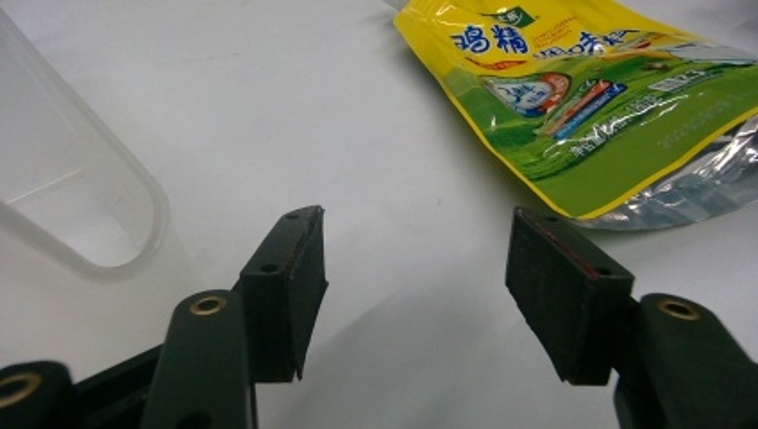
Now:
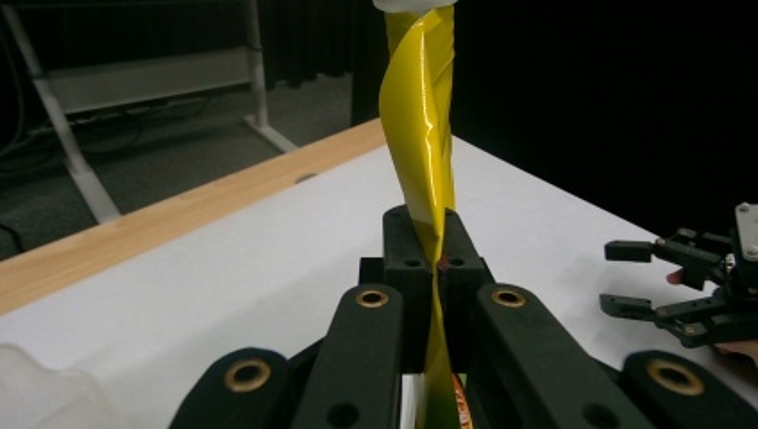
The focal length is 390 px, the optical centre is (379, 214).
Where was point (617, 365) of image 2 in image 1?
out of view
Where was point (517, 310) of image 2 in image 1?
on the gripper
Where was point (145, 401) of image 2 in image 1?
[88, 71]
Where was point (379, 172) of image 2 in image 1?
out of view
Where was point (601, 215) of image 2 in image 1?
out of view
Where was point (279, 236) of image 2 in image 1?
out of view
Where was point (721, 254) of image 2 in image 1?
moved
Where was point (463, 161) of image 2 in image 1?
out of view
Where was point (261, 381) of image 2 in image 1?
on the gripper
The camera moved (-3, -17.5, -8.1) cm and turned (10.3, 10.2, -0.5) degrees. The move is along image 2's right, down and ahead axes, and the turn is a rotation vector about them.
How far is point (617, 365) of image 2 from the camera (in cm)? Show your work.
Match in image 1: out of view, so can't triangulate
Estimated depth ≈ 33.8 cm
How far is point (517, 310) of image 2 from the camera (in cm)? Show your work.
Match in image 1: it moves with the camera, so can't triangulate
Estimated depth ≈ 6.8 cm
